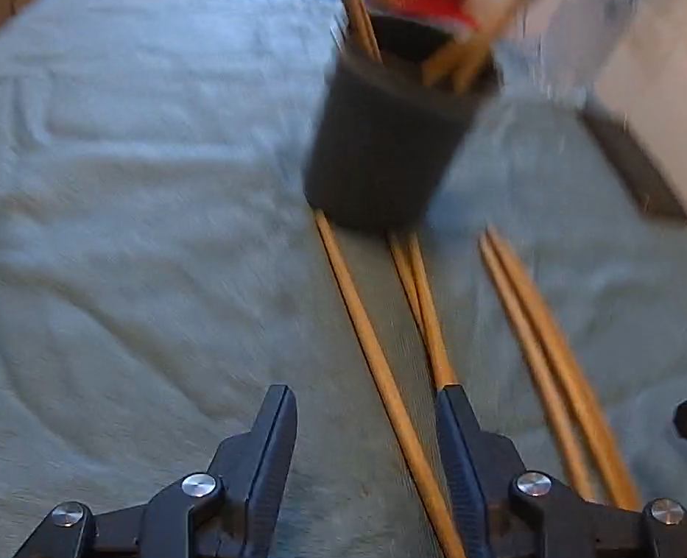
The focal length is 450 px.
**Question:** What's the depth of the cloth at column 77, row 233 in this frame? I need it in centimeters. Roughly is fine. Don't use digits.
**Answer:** Twenty centimetres.

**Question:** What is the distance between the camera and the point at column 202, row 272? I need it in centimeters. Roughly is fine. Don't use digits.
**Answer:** Twenty-one centimetres.

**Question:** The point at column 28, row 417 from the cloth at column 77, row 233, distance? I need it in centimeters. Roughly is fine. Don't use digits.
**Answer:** Ten centimetres.

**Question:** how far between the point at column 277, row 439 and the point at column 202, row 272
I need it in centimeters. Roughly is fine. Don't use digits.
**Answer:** Thirteen centimetres.

